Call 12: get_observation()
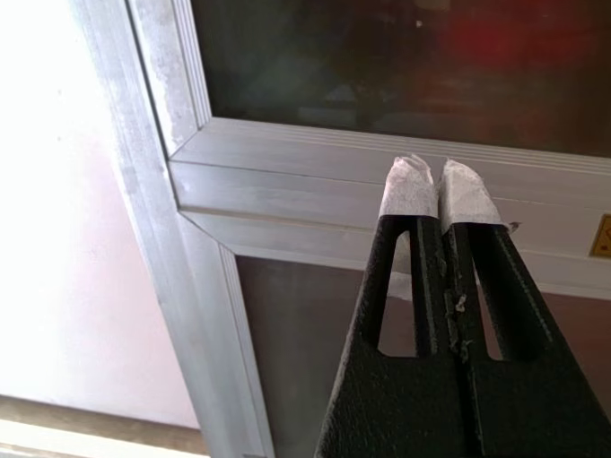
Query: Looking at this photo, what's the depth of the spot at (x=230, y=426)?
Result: 53.9 centimetres
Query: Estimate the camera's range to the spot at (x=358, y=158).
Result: 31.6 centimetres
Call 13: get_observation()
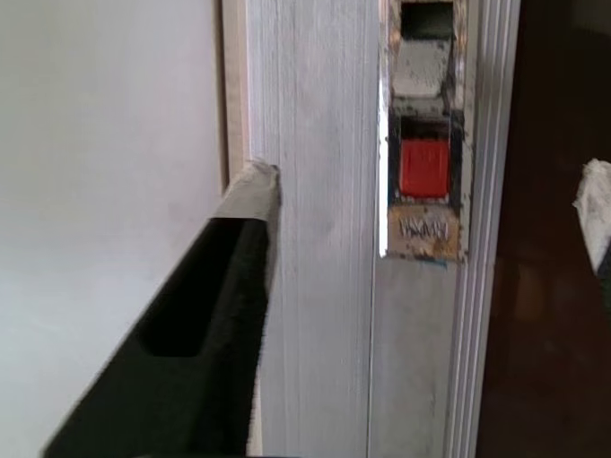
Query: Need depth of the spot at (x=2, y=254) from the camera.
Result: 49.4 centimetres
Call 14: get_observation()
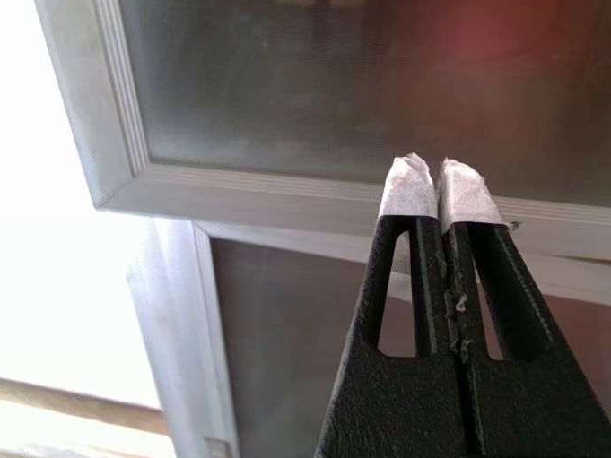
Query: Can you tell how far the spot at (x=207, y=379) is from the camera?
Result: 49.9 centimetres
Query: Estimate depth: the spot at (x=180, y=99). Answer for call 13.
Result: 40.3 centimetres
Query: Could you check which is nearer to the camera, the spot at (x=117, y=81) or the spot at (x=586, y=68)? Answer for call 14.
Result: the spot at (x=586, y=68)
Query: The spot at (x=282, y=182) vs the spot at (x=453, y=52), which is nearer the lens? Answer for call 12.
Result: the spot at (x=453, y=52)
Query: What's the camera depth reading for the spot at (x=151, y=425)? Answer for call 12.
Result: 106.5 centimetres
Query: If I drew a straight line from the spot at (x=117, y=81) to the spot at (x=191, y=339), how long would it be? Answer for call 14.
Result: 21.8 centimetres
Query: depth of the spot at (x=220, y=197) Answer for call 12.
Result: 35.8 centimetres
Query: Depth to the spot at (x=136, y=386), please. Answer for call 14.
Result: 100.2 centimetres
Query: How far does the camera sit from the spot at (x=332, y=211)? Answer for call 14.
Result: 34.8 centimetres
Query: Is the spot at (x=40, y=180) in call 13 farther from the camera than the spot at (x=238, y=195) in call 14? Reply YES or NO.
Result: YES
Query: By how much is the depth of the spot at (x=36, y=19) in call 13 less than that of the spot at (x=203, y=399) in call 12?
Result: 10.0 centimetres
